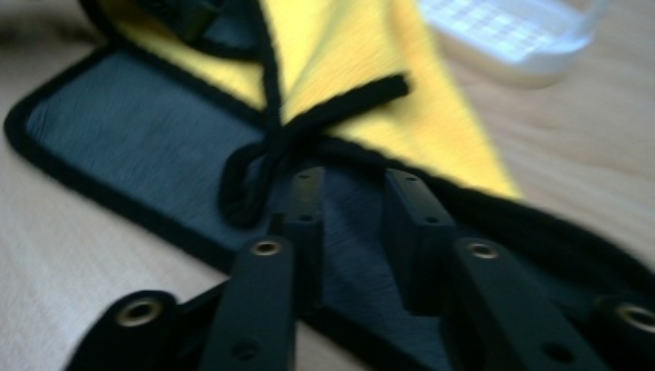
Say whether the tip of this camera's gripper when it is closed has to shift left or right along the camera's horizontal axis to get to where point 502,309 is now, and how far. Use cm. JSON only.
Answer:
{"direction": "right", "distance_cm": 1.8}

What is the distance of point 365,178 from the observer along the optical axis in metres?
0.164

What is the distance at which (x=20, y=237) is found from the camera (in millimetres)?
143

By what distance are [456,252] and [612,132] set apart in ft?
0.676

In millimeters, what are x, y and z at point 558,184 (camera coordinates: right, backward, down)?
(122, -175, 0)

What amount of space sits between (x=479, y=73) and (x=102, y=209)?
23.5 centimetres

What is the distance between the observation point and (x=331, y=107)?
0.156m

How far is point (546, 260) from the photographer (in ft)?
0.426

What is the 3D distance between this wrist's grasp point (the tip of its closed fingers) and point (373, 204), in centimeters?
4.8

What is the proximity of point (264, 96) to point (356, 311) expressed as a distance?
11.8cm

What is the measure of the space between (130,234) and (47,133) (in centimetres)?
8.0

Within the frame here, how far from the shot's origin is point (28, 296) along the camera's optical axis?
0.429ft

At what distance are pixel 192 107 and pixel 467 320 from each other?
0.174 meters

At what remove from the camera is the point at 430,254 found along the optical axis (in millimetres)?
73

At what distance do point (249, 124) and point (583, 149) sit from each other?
190mm

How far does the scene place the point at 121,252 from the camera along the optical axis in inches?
5.56

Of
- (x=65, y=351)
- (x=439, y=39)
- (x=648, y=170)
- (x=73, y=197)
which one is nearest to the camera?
(x=65, y=351)

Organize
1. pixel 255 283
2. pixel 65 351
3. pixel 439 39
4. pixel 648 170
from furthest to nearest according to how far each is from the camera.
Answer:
pixel 439 39 → pixel 648 170 → pixel 65 351 → pixel 255 283

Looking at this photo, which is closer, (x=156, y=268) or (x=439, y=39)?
(x=156, y=268)

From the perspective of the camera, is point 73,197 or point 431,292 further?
point 73,197

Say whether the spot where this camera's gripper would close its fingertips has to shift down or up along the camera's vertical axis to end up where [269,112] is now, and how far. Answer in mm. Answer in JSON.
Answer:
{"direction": "up", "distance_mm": 44}

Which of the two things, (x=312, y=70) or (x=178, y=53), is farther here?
(x=178, y=53)

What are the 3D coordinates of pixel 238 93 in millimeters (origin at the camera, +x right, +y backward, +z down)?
(-49, -186, -51)

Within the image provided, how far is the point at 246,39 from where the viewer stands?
20.8 cm

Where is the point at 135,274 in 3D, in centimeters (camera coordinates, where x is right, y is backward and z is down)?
(-7.8, -13.6, 3.6)

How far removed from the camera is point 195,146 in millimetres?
172

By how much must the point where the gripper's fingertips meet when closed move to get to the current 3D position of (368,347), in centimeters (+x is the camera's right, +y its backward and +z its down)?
(0.7, -1.5, 5.5)
